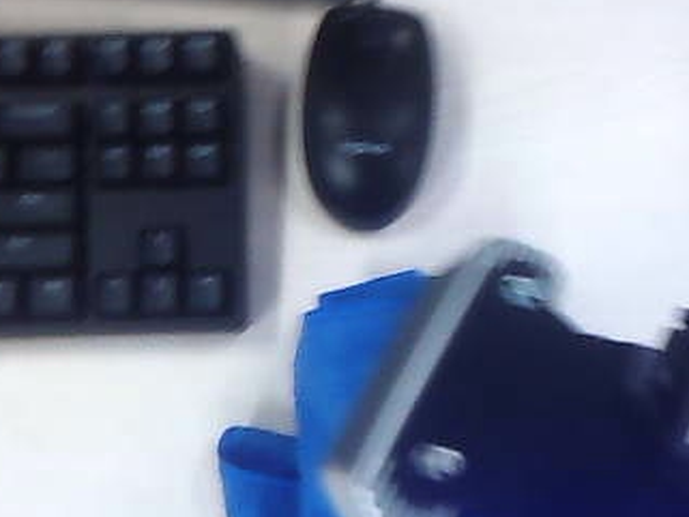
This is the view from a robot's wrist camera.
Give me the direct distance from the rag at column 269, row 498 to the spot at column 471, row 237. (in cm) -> About 15.0 cm apart.
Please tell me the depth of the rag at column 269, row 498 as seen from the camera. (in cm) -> 40.3 cm, roughly.
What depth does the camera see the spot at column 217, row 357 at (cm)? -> The camera is 43.7 cm from the spot at column 217, row 357.
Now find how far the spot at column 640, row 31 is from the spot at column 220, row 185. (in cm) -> About 21.9 cm apart.
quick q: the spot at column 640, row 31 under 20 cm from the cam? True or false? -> False.
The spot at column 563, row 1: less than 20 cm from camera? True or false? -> False.
